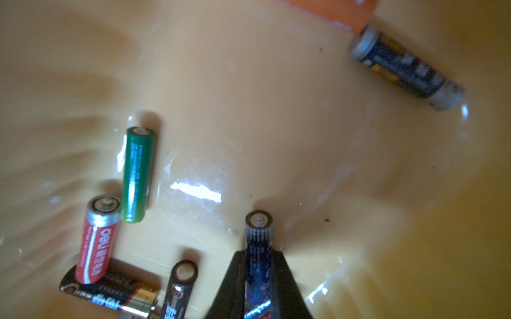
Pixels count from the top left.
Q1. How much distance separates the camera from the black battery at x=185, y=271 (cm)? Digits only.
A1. 10

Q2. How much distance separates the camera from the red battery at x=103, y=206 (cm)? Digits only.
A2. 8

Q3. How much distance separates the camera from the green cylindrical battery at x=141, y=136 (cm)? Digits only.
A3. 7

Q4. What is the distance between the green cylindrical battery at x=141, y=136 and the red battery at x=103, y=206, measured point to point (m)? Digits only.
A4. 0.04

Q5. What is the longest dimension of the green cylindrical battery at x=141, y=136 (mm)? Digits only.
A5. 43

